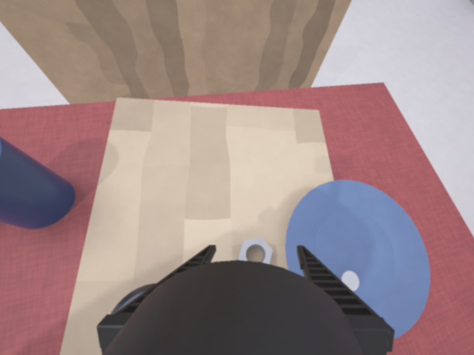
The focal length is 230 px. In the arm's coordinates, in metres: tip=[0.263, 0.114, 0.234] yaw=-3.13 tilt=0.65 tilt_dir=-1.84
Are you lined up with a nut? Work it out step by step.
Nut: pixel (258, 244)
Spot straight below the gripper: (239, 263)
Error right in the image ~ 0.021 m
Error up in the image ~ 0.022 m
Image right, in the arm's axes = (cos(yaw), sin(yaw)) = (cos(-3.13), sin(-3.13)) = (-1.000, -0.012)
Image up, in the arm's axes = (-sin(yaw), cos(yaw)) = (0.012, -1.000)
Move = error right * image right + error up * image up = 0.021 * (-1.000, -0.012) + 0.022 * (0.012, -1.000) = (-0.021, -0.022) m
Goal = tip + move = (0.263, 0.114) + (-0.021, -0.022) = (0.242, 0.092) m
Length of the move = sqrt((-0.021)**2 + (-0.022)**2) = 0.030 m
Lined up (within 0.02 m)? 0.030 >= 0.02, so no
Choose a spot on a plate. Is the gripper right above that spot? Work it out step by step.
Plate: pixel (364, 247)
Spot straight below the gripper: (239, 263)
Error right in the image ~ 0.178 m
Error up in the image ~ 0.025 m
Image right, in the arm's axes = (cos(yaw), sin(yaw)) = (cos(-3.13), sin(-3.13)) = (-1.000, -0.012)
Image up, in the arm's axes = (-sin(yaw), cos(yaw)) = (0.012, -1.000)
Move = error right * image right + error up * image up = 0.178 * (-1.000, -0.012) + 0.025 * (0.012, -1.000) = (-0.178, -0.027) m
Goal = tip + move = (0.263, 0.114) + (-0.178, -0.027) = (0.085, 0.087) m
Length of the move = sqrt((-0.178)**2 + (-0.027)**2) = 0.180 m
Lined up (within 0.02 m)? 0.180 >= 0.02, so no
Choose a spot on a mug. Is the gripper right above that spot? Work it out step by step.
Mug: pixel (5, 182)
Spot straight below the gripper: (239, 263)
Error right in the image ~ -0.209 m
Error up in the image ~ 0.056 m
Image right, in the arm's axes = (cos(yaw), sin(yaw)) = (cos(-3.13), sin(-3.13)) = (-1.000, -0.012)
Image up, in the arm's axes = (-sin(yaw), cos(yaw)) = (0.012, -1.000)
Move = error right * image right + error up * image up = -0.209 * (-1.000, -0.012) + 0.056 * (0.012, -1.000) = (0.210, -0.053) m
Goal = tip + move = (0.263, 0.114) + (0.210, -0.053) = (0.473, 0.061) m
Length of the move = sqrt(0.210**2 + (-0.053)**2) = 0.217 m
Lined up (within 0.02 m)? 0.217 >= 0.02, so no
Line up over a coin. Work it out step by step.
Coin: pixel (350, 279)
Spot straight below the gripper: (239, 263)
Error right in the image ~ 0.149 m
Error up in the image ~ -0.018 m
Image right, in the arm's axes = (cos(yaw), sin(yaw)) = (cos(-3.13), sin(-3.13)) = (-1.000, -0.012)
Image up, in the arm's axes = (-sin(yaw), cos(yaw)) = (0.012, -1.000)
Move = error right * image right + error up * image up = 0.149 * (-1.000, -0.012) + (-0.018) * (0.012, -1.000) = (-0.149, 0.016) m
Goal = tip + move = (0.263, 0.114) + (-0.149, 0.016) = (0.114, 0.130) m
Length of the move = sqrt((-0.149)**2 + 0.016**2) = 0.150 m
Lined up before moving (within 0.02 m)? 0.150 >= 0.02, so no
